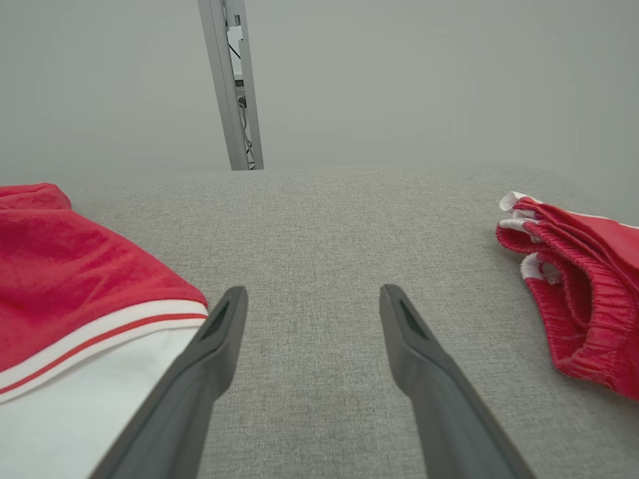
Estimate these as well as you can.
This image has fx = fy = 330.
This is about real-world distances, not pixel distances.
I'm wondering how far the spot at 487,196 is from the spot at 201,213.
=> 0.267 meters.
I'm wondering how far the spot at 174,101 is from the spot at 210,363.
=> 0.642 meters.
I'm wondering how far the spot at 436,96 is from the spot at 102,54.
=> 0.587 meters.
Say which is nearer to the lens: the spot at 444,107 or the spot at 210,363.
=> The spot at 210,363.
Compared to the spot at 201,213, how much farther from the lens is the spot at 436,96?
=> 0.348 meters.
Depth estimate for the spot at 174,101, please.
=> 0.602 meters.
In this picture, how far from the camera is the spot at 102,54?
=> 0.552 meters.
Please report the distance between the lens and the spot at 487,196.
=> 0.323 meters.
